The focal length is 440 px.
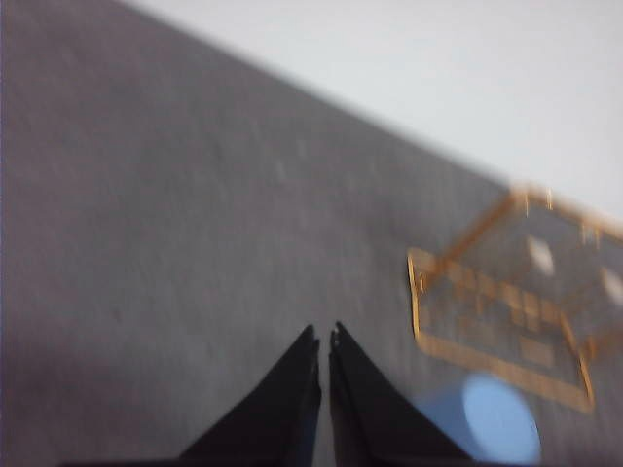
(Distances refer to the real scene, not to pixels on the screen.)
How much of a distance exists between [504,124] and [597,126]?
0.149 meters

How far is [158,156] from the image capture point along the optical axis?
1.544 ft

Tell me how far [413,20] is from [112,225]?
52.6cm

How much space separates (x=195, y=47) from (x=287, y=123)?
0.632 feet

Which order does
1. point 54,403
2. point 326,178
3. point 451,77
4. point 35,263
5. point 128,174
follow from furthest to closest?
point 451,77 → point 326,178 → point 128,174 → point 35,263 → point 54,403

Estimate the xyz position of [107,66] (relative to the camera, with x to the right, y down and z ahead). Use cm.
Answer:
(-26.2, -20.2, 53.9)

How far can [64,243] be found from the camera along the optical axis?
35.6cm

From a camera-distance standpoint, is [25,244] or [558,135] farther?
[558,135]

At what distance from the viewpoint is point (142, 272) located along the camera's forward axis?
368mm

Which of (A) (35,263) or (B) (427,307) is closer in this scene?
(A) (35,263)

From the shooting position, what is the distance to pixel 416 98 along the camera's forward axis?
0.740m

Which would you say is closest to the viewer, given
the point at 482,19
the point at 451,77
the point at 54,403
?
the point at 54,403

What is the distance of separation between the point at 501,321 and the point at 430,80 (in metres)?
0.402

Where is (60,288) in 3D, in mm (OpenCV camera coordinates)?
(-195, 41, 329)

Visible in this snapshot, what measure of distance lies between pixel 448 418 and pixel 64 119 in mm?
445

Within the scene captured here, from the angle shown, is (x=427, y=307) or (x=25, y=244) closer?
(x=25, y=244)

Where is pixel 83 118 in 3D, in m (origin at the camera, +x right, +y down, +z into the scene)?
(-0.250, -0.119, 0.461)

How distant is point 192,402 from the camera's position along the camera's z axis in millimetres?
313

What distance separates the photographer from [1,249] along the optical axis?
33.0 cm

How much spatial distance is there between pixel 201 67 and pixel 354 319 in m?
0.433

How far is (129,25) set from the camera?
630 millimetres

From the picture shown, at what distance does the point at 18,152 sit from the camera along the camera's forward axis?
1.302 feet

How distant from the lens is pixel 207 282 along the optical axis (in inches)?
15.31
